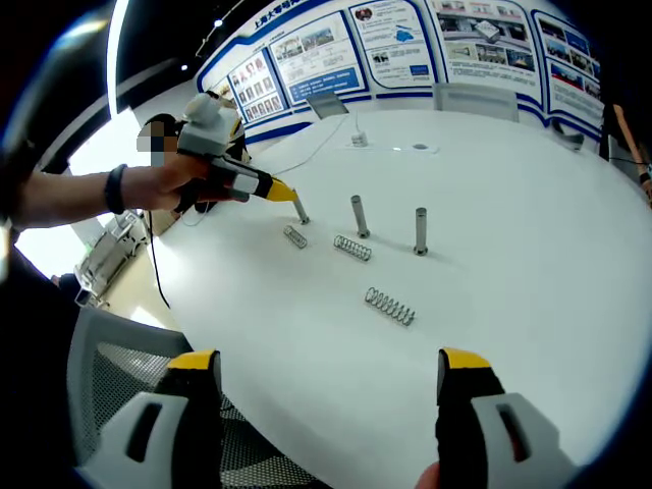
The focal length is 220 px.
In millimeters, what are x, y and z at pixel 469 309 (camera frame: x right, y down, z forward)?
(131, 53, 166)

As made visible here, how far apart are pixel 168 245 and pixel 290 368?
538 mm

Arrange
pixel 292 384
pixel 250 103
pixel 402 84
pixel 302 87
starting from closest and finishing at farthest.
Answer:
1. pixel 292 384
2. pixel 402 84
3. pixel 302 87
4. pixel 250 103

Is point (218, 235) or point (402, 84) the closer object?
point (218, 235)

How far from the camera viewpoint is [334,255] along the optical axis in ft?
0.884

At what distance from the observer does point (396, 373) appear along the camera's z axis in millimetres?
150

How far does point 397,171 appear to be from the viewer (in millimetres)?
382

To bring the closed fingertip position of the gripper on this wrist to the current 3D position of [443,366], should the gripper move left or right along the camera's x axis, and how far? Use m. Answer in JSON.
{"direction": "right", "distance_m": 0.053}

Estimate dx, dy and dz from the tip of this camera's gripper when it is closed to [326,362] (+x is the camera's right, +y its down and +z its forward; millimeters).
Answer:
(-7, 36, 49)

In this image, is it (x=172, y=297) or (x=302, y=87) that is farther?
(x=302, y=87)

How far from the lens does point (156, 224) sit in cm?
55.1

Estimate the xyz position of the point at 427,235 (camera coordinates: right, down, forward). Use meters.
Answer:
(0.120, -0.021, 0.247)

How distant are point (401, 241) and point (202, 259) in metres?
0.353

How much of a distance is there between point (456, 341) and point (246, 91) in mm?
3870

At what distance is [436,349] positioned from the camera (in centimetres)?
15.3

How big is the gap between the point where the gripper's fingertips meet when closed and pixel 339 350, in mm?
60

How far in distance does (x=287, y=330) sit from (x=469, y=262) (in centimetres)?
20.9

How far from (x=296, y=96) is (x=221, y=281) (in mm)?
2886

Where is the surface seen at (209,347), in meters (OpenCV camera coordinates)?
(-0.148, 0.117, 0.214)

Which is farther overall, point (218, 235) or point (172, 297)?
point (218, 235)

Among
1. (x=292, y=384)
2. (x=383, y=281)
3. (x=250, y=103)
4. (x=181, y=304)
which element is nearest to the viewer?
(x=292, y=384)

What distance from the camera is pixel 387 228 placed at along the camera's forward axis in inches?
10.85

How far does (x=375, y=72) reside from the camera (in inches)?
61.85

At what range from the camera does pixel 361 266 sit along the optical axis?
243 mm

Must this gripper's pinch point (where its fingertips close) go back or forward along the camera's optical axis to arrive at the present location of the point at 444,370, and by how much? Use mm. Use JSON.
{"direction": "back", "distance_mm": 44}

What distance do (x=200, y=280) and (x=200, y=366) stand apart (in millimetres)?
286

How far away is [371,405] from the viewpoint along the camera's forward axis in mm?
136
